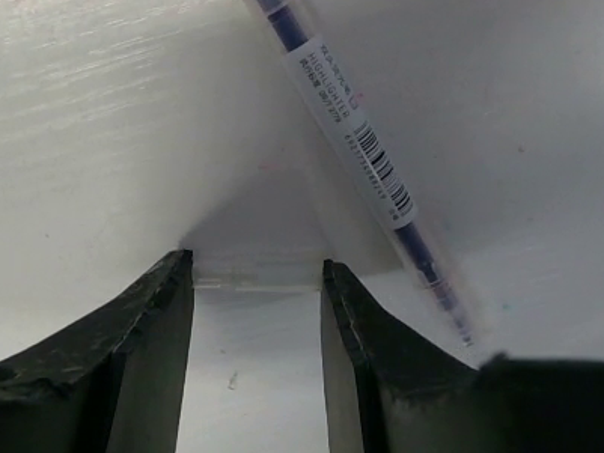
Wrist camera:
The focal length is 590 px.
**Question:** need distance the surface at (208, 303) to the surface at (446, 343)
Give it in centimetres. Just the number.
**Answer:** 6.7

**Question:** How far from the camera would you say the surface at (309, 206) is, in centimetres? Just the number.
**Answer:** 14.4

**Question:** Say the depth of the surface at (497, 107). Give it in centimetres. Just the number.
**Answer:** 13.4

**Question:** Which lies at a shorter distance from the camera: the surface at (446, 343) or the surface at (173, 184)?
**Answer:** surface at (173, 184)

